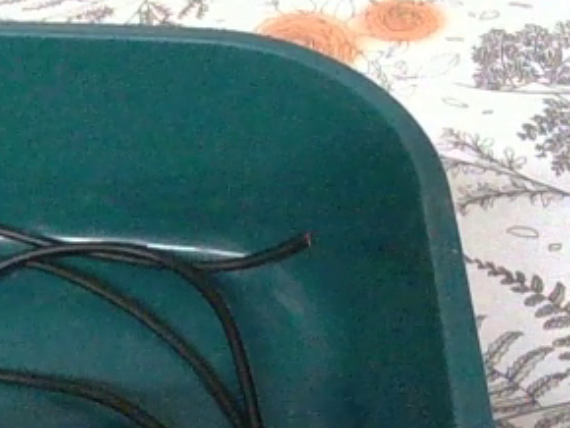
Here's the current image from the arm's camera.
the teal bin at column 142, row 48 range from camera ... 16.7 centimeters
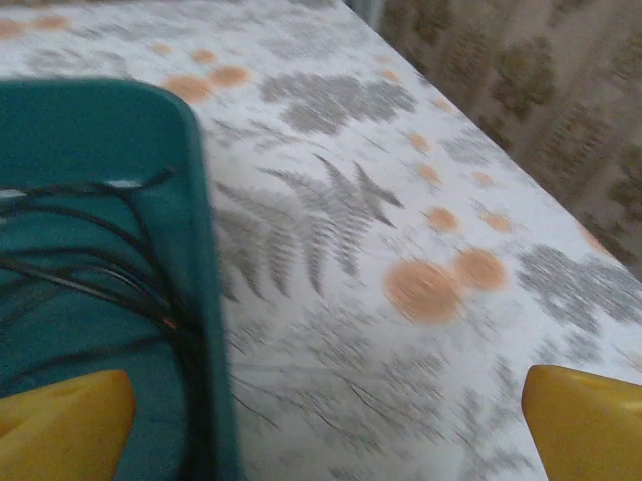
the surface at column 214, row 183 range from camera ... 24.6 centimeters
